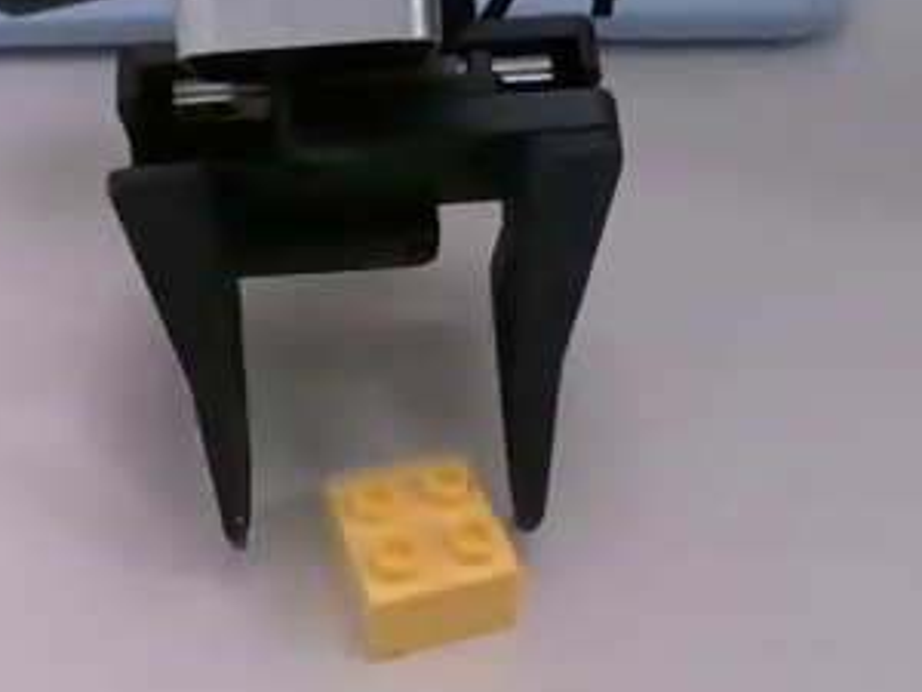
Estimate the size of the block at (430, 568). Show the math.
Real size ≈ 3.9 cm
Edge pixels: (405, 466), (449, 642)
Size in pixels = √((449 - 405)² + (642 - 466)²) = 181 px
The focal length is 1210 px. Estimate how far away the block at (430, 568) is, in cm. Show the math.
Distance = focal length × real size / size in pixels = 1210 × 3.9 / 181 = 26.1 cm
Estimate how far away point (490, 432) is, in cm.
29.6
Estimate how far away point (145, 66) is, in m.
0.242
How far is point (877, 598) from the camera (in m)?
0.254
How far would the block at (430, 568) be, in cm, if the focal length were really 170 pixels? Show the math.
Distance = focal length × real size / size in pixels = 170 × 3.9 / 181 = 3.7 cm
